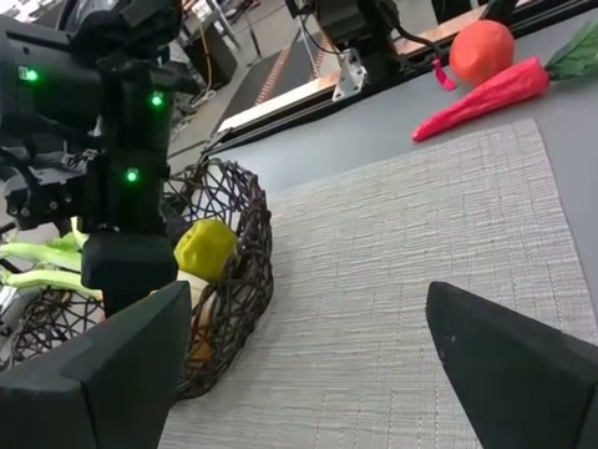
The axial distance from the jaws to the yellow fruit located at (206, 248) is 31.1 centimetres.
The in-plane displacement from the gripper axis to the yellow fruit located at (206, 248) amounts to 8.5 centimetres to the left and 11.7 centimetres down.
